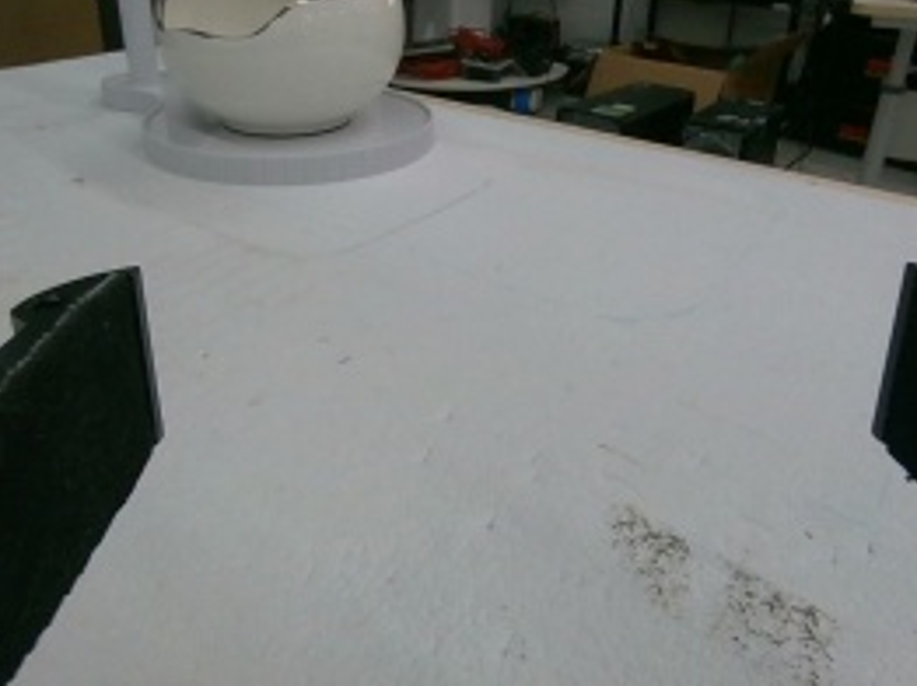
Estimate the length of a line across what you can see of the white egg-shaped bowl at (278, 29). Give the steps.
True size ≈ 12.4 cm
Edges: (162, 52), (400, 16)
Apparent size = √((400 - 162)² + (52 - 16)²) = 241 px
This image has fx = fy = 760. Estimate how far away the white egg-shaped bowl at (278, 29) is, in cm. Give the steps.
Depth = focal length · true size / apparent size = 760 · 12.4 / 241 = 39.1 cm
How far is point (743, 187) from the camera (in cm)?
38.8
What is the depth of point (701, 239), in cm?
32.9
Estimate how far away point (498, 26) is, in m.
3.29
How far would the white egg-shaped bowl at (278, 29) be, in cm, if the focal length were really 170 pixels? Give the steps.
Depth = focal length · true size / apparent size = 170 · 12.4 / 241 = 8.7 cm
